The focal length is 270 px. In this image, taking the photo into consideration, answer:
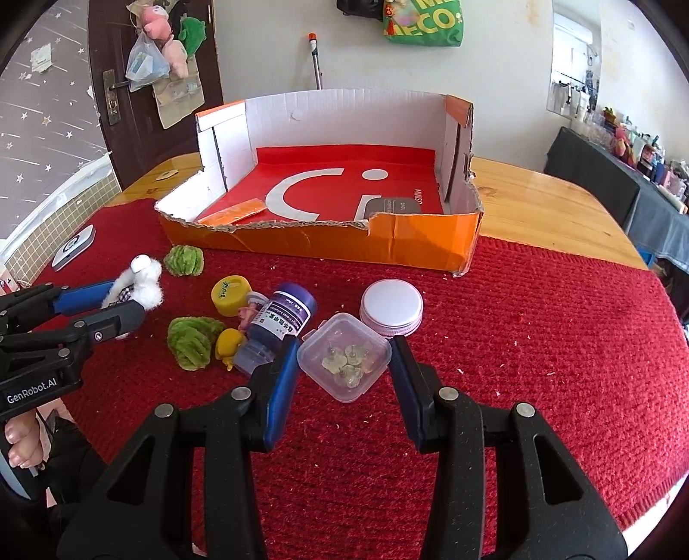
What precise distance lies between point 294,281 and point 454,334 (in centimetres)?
11.5

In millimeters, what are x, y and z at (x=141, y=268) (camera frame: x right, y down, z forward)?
(-135, -4, 142)

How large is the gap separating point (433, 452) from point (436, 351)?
84 mm

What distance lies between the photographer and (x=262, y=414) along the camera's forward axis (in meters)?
0.070

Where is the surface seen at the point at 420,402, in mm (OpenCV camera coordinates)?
(24, 40, 74)

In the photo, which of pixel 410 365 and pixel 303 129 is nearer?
pixel 410 365

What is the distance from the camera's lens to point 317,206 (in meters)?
0.261

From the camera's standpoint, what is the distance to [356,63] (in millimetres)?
939

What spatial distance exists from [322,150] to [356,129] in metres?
0.054

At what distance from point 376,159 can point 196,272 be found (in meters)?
0.260

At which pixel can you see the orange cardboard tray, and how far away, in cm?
(318, 247), 18.8 cm

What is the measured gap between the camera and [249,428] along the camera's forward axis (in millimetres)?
65

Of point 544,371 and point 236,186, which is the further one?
point 236,186

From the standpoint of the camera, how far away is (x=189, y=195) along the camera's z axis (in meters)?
0.243

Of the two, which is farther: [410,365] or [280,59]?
[280,59]

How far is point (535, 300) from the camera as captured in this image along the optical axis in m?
0.162

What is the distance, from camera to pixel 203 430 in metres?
0.062

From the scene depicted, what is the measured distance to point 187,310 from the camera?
0.173 meters
